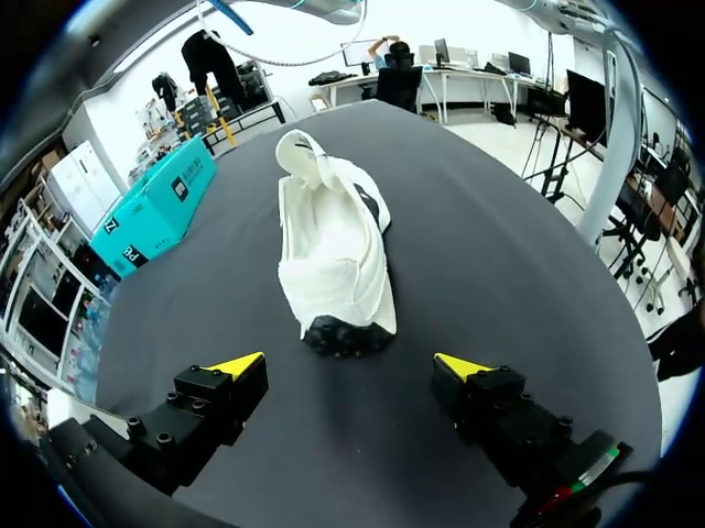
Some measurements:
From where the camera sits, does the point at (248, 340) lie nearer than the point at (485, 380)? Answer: no
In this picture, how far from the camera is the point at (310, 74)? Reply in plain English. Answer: Looks like 84.4 inches.
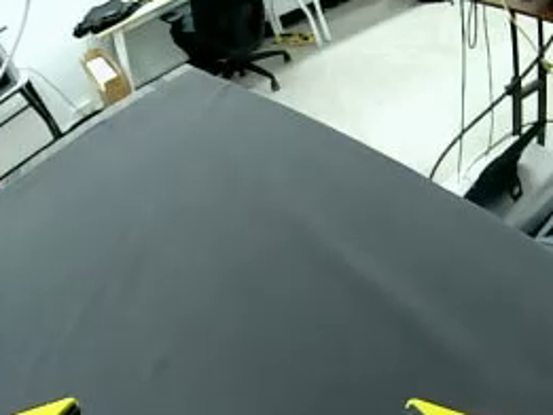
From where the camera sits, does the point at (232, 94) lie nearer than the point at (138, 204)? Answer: no
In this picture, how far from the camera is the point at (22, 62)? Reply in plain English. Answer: Looks like 105.9 inches.
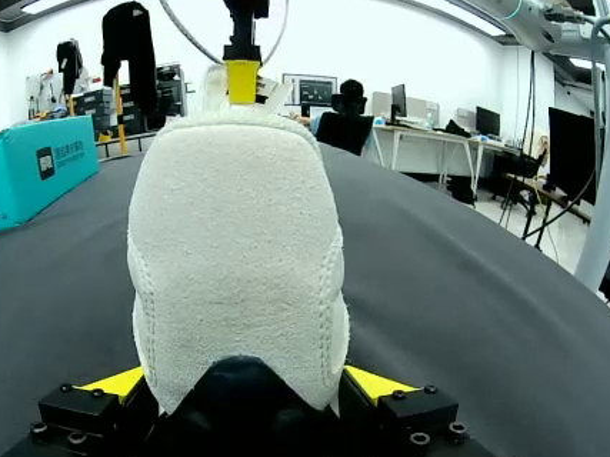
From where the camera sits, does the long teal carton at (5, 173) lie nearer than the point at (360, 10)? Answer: yes
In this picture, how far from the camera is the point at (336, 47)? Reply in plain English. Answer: Looks like 118.4 inches.
